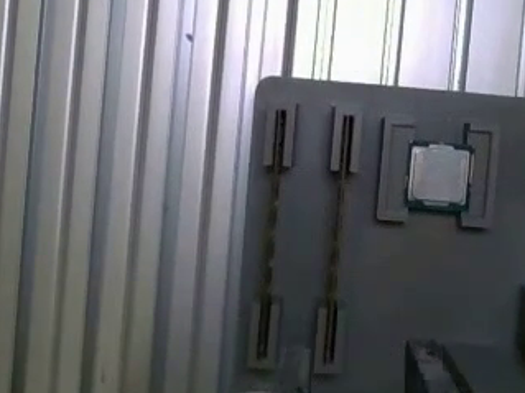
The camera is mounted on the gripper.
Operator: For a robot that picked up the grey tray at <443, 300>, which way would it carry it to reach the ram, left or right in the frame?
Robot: left
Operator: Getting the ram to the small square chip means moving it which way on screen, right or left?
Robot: right
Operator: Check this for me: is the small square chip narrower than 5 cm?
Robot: yes
